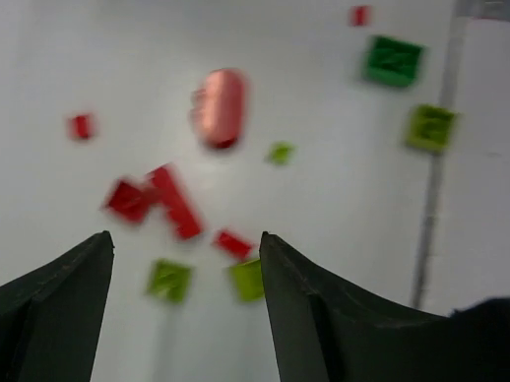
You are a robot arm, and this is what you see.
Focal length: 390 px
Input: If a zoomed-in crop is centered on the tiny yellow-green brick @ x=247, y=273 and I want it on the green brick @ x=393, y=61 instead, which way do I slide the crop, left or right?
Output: Right
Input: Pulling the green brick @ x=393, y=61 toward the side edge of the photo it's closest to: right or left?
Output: Right
